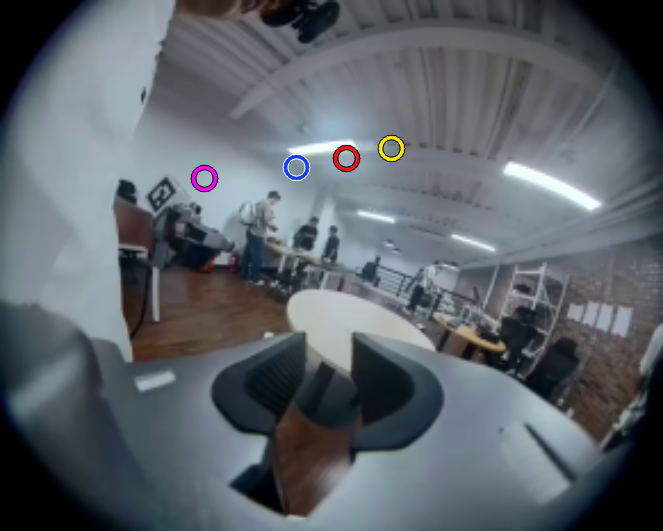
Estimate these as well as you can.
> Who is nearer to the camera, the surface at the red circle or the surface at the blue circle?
surface at the red circle
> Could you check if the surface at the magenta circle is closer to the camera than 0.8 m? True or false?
False
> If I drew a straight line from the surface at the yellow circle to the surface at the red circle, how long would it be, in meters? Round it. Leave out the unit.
0.7
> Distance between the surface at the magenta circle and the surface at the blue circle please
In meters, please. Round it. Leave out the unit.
1.7
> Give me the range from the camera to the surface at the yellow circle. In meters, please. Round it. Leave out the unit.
1.7
